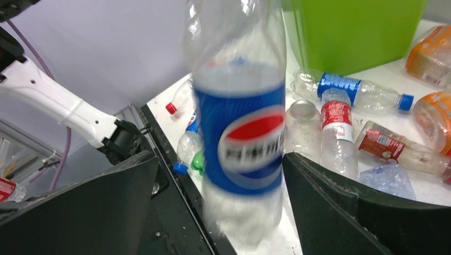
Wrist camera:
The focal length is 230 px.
Question: If a loop walks image rows from top to bottom, which of the label near (335, 110) or the bottle near (339, 152) does it hit first?
(1) the label (2) the bottle
Answer: (1) the label

Question: In the camera image, the label near (335, 110) is absent from which side of the blue cap near (406, 102): right or left?
(1) left (2) right
Answer: (2) right

Question: If a zoomed-in crop is centered on the label near (335, 110) and I want it on the blue cap near (406, 102) instead, which way do I slide the crop, left or right?
(1) left (2) right
Answer: (2) right

Question: Scanning this photo from bottom to top, which of the bottle near (339, 152) or the label near (335, 110) do you reach last?
(1) the label (2) the bottle
Answer: (1) the label

Question: If a grasp were aimed at the exact centre of this view, on which side of the gripper would the bottle near (339, 152) be, left or right?
(1) left (2) right
Answer: (2) right

